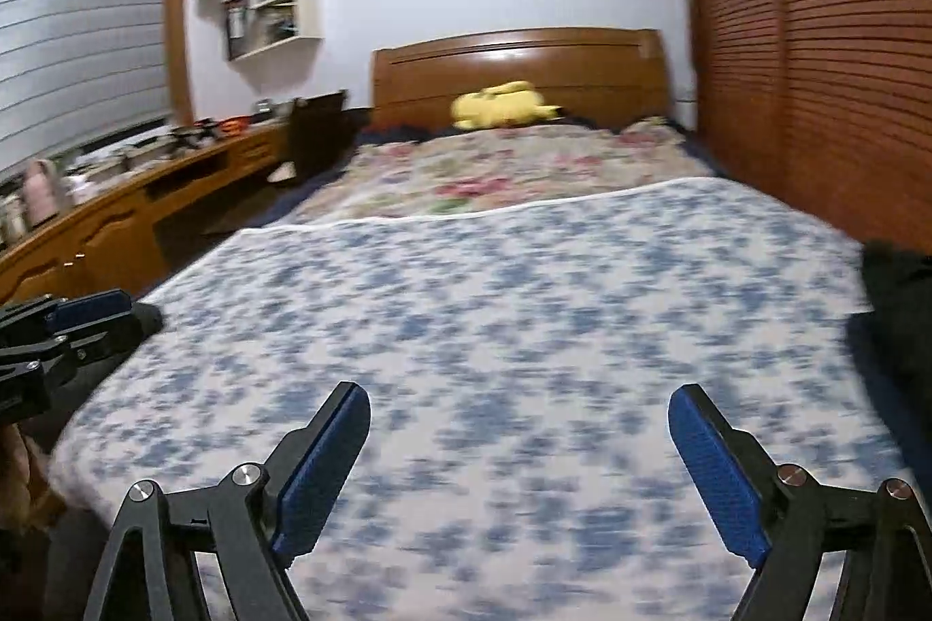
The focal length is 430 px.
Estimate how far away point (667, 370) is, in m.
0.424
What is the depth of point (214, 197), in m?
1.487
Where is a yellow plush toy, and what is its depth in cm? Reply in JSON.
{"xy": [505, 105], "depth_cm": 171.5}
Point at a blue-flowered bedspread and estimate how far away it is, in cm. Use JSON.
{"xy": [520, 534], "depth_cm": 27.9}
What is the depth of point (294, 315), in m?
0.602
